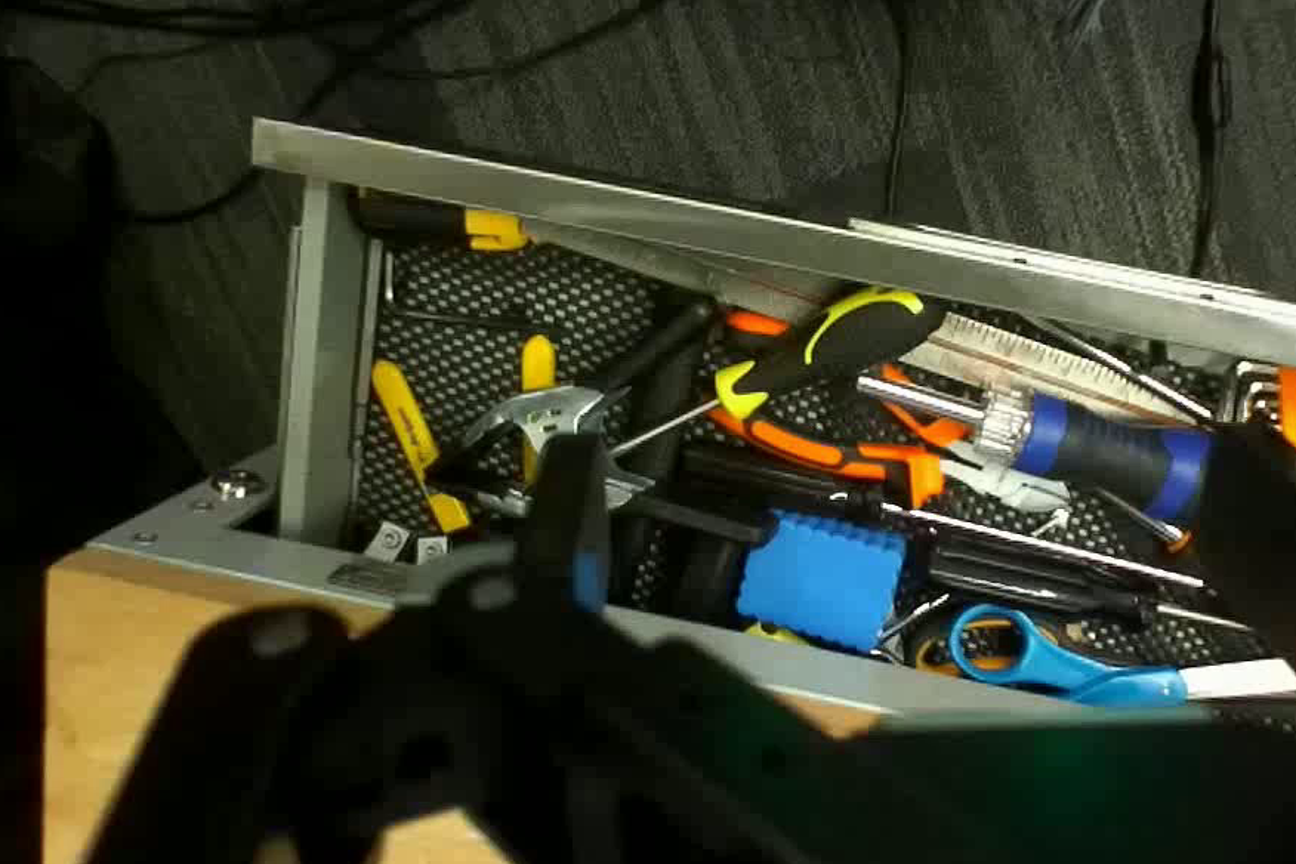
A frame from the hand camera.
Considering only the image's vertical axis, the way the handle near <1128, 459> lies from the yellow-and-black screwdriver near <878, 321> is down.
Compared with the yellow-and-black screwdriver near <878, 321>, the handle near <1128, 459> sits to the right in the photo.
Horizontal move in the image needed to bring the handle near <1128, 459> to the blue block near <826, 570>: left.
In this shot, the vertical image direction of the blue block near <826, 570> with respect to the yellow-and-black screwdriver near <878, 321> is down.
